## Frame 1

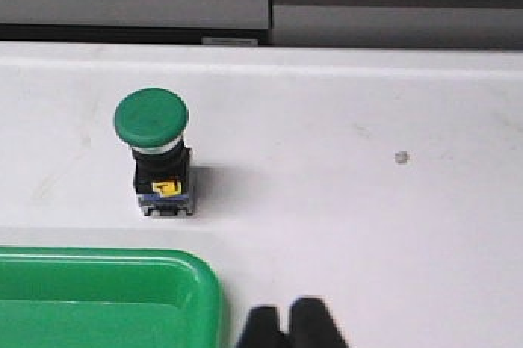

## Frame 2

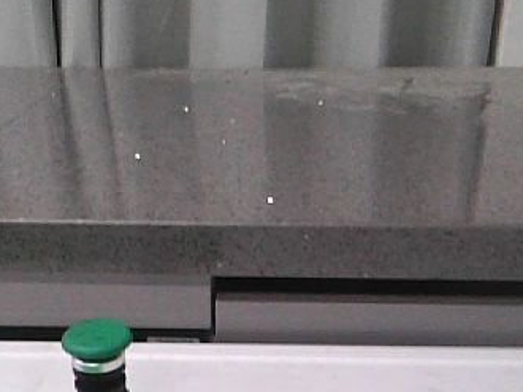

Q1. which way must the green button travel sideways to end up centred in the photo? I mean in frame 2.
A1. Right

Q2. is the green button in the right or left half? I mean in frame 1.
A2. Left

